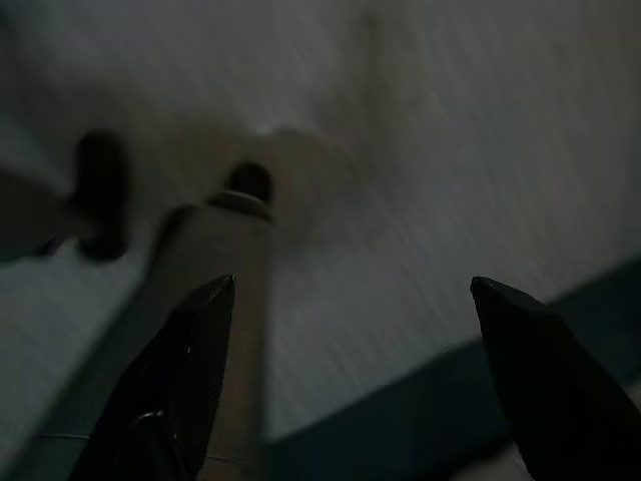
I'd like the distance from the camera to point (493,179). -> 62.3 cm.
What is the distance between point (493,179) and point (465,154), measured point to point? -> 6.2 cm.
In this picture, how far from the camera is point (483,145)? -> 60.8 cm.
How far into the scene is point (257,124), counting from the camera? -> 58.1 cm.
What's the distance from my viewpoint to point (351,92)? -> 57.8 cm.
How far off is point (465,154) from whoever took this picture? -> 60.9 cm.
